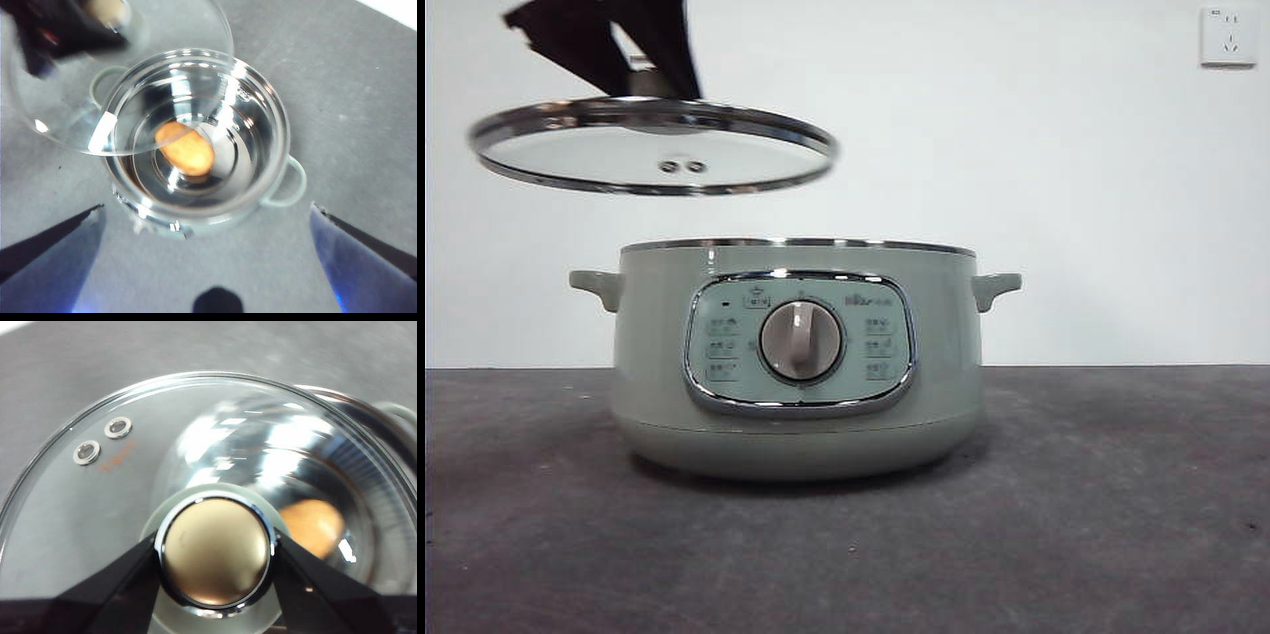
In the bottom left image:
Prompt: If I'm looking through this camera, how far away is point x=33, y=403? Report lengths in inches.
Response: About 18.0 in.

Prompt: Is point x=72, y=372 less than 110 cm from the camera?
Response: Yes.

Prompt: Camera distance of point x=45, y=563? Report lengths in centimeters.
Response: About 16.4 cm.

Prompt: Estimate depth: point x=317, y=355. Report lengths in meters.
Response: About 0.489 m.

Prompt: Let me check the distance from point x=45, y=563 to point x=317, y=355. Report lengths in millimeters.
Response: About 481 mm.

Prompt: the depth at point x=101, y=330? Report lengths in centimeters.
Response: About 51.5 cm.

